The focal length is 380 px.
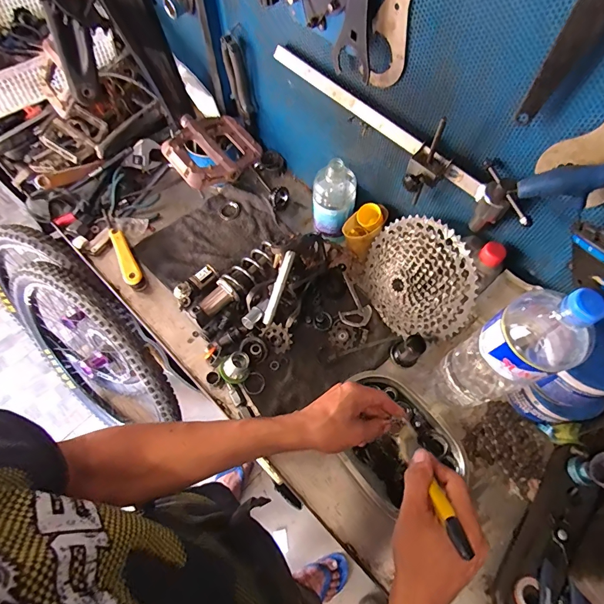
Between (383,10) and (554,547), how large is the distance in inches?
26.90

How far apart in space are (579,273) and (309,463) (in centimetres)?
43.2

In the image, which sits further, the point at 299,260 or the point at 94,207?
the point at 94,207

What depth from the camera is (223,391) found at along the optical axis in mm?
602

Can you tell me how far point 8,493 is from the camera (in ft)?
0.783

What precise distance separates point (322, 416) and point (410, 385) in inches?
9.51

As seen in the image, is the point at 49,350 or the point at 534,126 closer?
the point at 534,126

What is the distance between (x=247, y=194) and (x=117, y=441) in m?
0.532

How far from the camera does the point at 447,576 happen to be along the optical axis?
343 mm

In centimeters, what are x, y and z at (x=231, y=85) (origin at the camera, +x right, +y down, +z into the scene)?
(-13.2, -40.3, 69.9)

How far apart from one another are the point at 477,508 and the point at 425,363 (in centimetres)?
21.9

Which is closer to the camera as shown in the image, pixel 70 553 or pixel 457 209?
pixel 70 553

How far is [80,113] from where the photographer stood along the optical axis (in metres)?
0.737

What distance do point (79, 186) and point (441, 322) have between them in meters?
0.725

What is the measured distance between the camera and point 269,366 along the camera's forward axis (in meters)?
0.615

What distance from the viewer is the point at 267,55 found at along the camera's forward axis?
0.614 metres

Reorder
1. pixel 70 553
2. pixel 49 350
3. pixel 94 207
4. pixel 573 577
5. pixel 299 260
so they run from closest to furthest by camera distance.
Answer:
pixel 70 553
pixel 573 577
pixel 299 260
pixel 94 207
pixel 49 350

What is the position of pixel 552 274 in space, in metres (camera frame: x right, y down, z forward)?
(0.336, -0.037, 0.504)

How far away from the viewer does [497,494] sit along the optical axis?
551mm

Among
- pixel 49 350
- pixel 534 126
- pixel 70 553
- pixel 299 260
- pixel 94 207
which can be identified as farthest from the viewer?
pixel 49 350

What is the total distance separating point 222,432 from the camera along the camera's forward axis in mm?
413

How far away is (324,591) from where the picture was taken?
1.144 m

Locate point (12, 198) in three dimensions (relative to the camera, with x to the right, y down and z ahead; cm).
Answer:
(-146.5, -52.4, 189.7)
